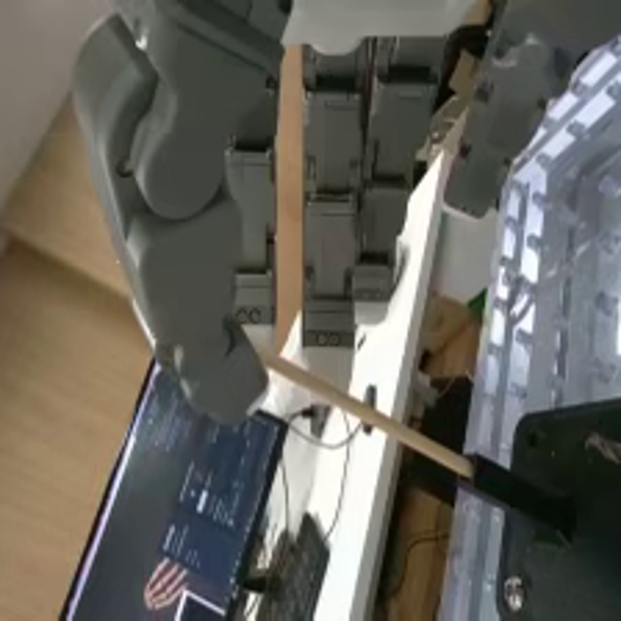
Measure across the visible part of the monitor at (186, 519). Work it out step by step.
True size ≈ 31.5 cm
Edges: (107, 490), (250, 542)
Apparent size = √((250 − 107)² + (542 − 490)²) = 152 px
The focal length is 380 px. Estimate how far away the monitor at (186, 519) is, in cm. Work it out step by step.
Depth = focal length × true size / apparent size = 380 × 31.5 / 152 = 78.8 cm
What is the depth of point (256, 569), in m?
0.901
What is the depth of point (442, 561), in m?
1.536
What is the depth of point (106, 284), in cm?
234.6
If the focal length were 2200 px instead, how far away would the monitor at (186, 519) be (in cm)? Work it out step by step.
Depth = focal length × true size / apparent size = 2200 × 31.5 / 152 = 455.9 cm
